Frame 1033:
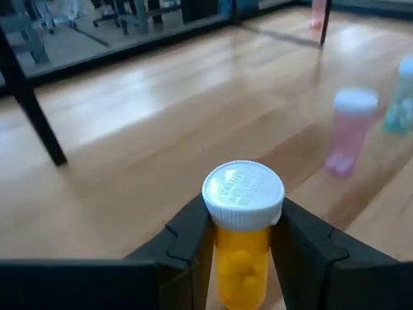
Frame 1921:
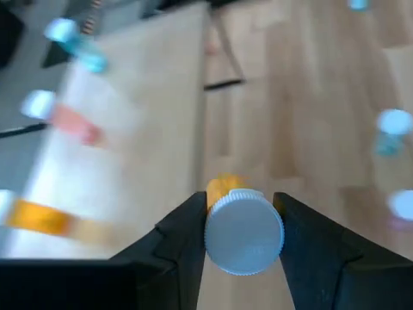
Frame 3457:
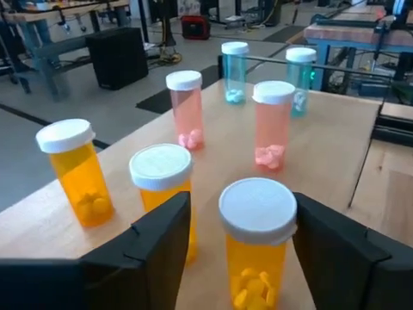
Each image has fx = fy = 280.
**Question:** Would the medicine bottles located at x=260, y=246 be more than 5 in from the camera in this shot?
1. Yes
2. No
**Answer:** 2

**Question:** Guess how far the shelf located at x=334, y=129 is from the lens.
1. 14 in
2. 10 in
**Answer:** 2

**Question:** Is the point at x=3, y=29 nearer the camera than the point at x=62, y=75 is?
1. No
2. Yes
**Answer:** 2

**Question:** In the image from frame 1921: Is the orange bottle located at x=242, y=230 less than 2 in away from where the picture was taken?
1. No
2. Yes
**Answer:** 1

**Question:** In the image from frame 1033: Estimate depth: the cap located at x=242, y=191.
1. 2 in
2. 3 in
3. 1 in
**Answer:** 2

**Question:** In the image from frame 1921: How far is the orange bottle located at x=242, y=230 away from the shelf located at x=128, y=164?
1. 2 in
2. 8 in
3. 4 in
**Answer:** 2

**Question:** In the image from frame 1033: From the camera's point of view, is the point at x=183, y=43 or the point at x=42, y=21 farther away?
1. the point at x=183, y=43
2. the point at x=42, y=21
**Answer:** 2

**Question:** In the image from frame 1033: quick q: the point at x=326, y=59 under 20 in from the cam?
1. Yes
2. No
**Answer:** 1

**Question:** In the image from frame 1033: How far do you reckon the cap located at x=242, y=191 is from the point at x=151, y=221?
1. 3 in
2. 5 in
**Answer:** 2

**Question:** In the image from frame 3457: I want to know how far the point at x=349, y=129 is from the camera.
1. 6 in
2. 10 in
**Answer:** 2

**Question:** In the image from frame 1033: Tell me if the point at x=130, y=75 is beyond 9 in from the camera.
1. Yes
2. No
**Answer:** 1

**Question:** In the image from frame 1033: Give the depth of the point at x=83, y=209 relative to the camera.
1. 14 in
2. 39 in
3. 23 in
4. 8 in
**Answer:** 4

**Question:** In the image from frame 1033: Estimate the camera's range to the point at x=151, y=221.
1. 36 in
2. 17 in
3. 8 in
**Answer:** 3

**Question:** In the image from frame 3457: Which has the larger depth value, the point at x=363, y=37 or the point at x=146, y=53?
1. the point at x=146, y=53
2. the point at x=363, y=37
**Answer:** 1

